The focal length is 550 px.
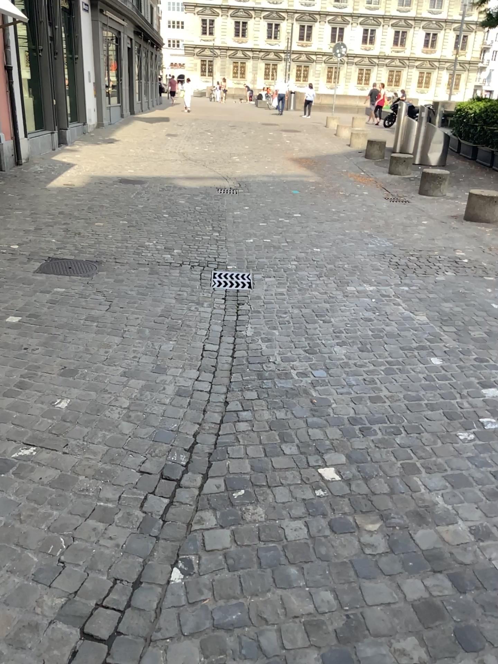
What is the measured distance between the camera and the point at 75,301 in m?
4.22

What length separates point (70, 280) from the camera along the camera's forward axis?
4.66 metres

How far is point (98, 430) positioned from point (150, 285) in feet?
7.14

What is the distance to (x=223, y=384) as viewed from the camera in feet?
10.6

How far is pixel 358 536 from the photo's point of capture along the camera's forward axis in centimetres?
210

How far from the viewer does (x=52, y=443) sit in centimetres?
255

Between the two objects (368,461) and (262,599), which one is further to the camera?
(368,461)

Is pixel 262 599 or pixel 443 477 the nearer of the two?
pixel 262 599

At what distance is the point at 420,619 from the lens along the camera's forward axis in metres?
1.77

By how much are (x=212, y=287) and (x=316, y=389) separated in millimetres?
1838

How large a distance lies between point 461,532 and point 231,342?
2.00 meters

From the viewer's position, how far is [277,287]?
189 inches

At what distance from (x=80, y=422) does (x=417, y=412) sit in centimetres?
175

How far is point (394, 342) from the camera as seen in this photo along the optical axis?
3.78 meters

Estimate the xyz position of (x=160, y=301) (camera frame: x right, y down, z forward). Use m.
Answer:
(-0.69, -0.19, 4.36)

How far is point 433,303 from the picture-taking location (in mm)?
4516

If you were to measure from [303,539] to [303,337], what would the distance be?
192cm

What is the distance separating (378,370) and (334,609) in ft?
5.89

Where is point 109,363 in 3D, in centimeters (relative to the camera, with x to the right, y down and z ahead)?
(-84, 23, 332)

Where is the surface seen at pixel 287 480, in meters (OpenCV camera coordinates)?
(0.18, 0.68, 2.42)
